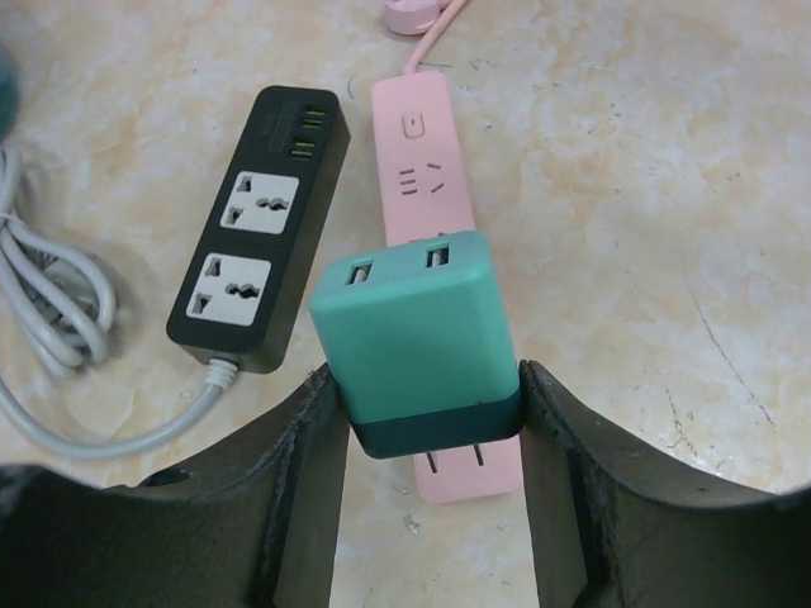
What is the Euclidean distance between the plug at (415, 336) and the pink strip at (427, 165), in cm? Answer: Around 18.7 cm.
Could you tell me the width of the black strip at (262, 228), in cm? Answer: 5.5 cm
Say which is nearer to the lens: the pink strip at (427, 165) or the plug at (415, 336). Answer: The plug is closer.
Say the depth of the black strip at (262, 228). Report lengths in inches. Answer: Depth: 10.8 in.
